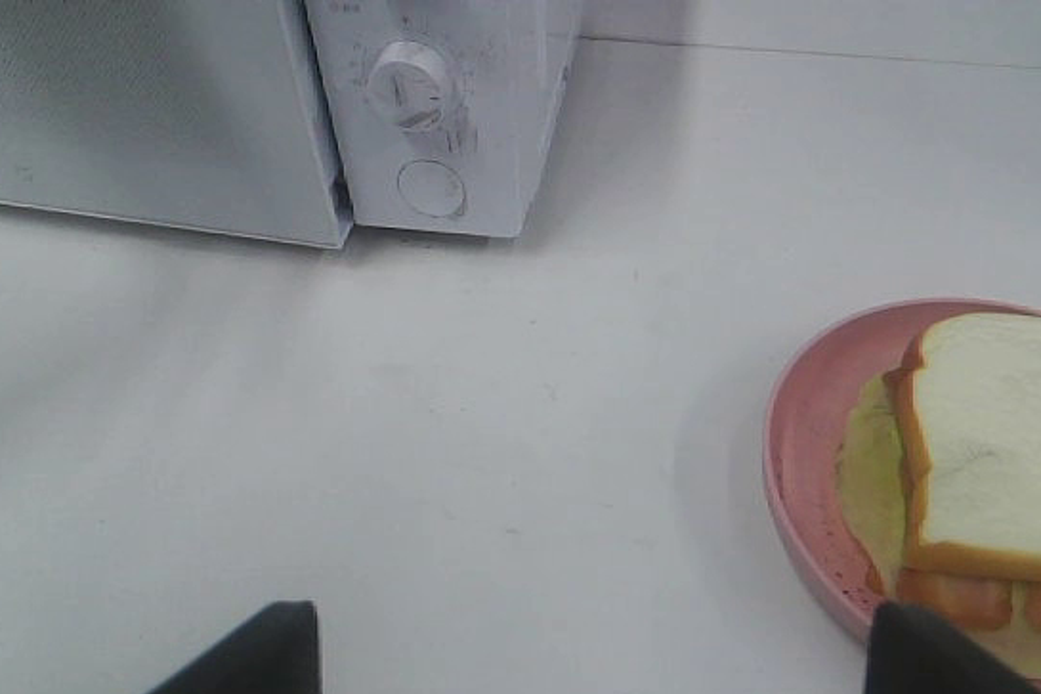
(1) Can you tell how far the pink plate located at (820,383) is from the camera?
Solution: The pink plate located at (820,383) sits about 455 millimetres away.
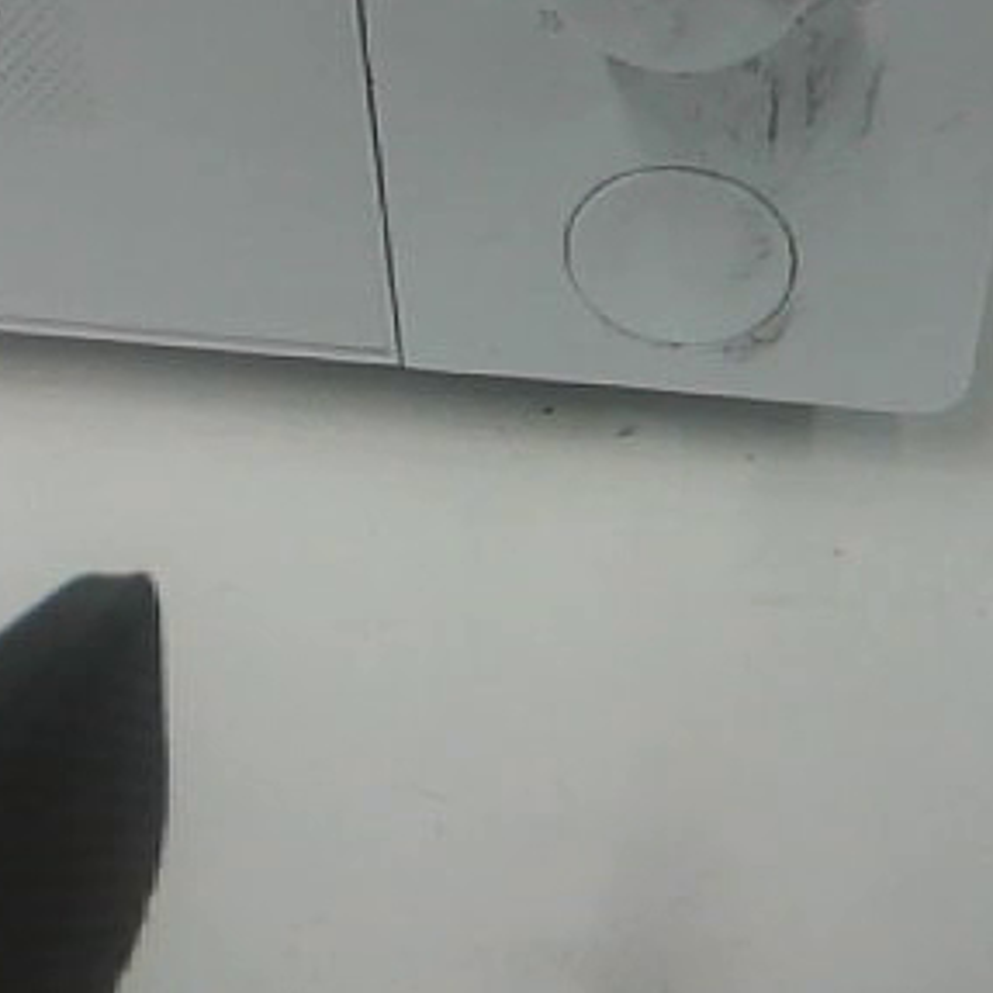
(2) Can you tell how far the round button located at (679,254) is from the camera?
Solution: The round button located at (679,254) sits about 264 millimetres away.
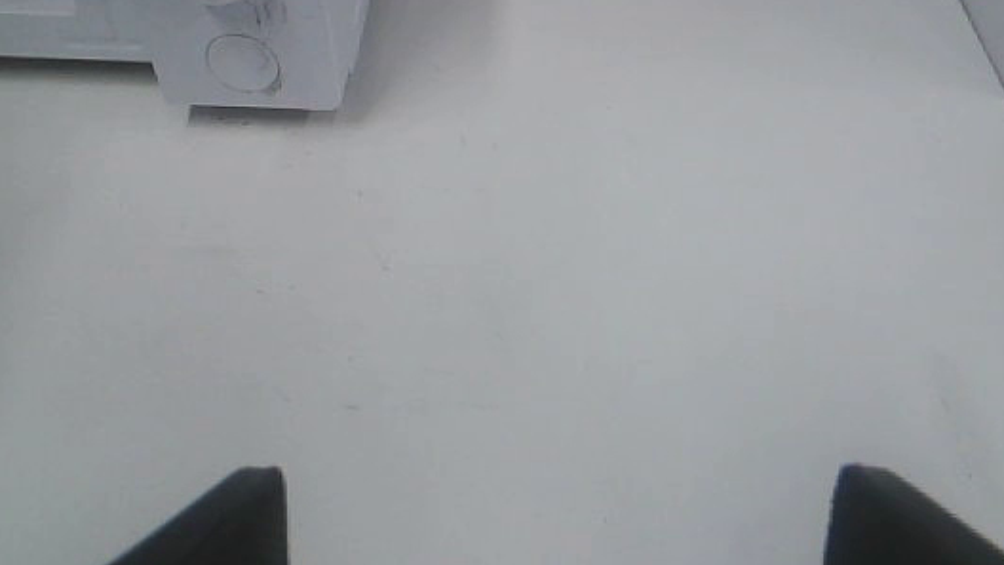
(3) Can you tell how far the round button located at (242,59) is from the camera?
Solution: The round button located at (242,59) sits about 486 millimetres away.
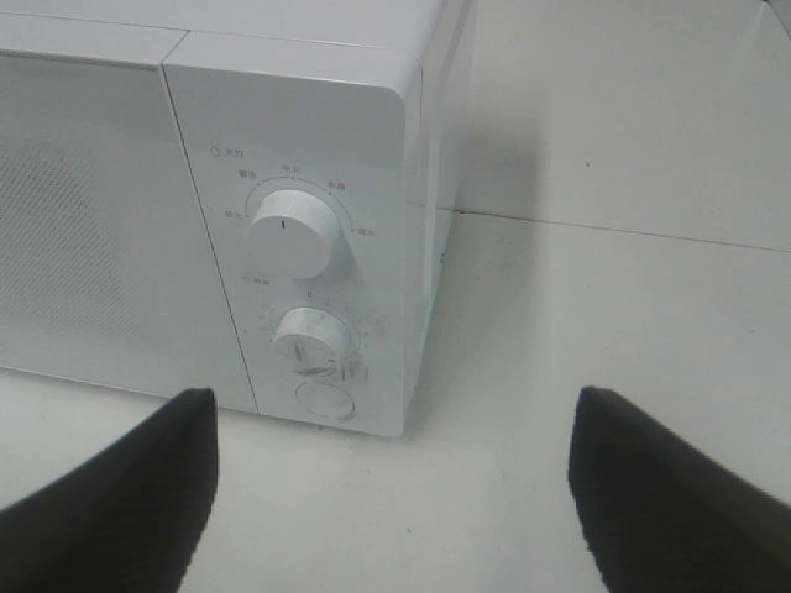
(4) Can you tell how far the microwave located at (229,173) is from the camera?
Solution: The microwave located at (229,173) sits about 262 millimetres away.
